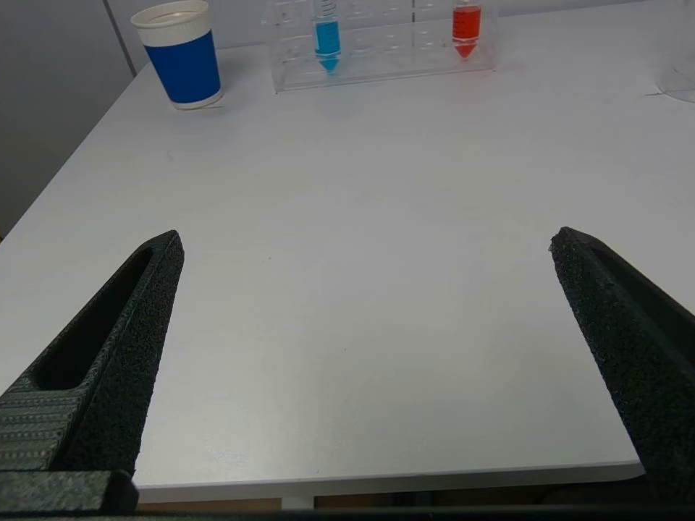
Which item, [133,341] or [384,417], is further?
[384,417]

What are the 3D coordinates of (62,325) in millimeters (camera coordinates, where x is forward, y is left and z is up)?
(288, 179, -41)

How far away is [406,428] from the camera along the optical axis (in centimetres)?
21.8

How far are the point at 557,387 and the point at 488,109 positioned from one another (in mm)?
287

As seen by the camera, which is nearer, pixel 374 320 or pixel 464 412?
pixel 464 412

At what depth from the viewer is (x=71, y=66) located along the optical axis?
28.09 inches

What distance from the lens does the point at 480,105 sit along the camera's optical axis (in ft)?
1.44

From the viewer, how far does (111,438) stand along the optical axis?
7.8 centimetres

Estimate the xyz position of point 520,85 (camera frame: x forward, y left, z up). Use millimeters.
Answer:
(461, -170, 172)

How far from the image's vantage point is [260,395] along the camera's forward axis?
23.8 centimetres

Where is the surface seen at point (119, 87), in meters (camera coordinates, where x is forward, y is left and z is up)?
(0.737, 0.368, 0.279)

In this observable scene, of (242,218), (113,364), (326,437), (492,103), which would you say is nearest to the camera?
(113,364)

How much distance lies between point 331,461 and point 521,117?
33.9 cm

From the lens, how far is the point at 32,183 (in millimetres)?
879

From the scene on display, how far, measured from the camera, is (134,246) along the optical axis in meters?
0.34

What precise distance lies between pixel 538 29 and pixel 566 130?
0.844ft

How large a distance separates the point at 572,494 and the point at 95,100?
2.751ft

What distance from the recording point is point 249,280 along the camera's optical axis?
0.982ft

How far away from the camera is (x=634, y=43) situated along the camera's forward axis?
1.680ft

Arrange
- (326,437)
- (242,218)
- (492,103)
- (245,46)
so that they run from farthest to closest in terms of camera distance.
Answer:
(245,46) → (492,103) → (242,218) → (326,437)

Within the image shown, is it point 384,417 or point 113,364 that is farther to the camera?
point 384,417

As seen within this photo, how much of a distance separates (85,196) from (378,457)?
334 mm

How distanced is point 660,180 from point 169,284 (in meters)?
0.35
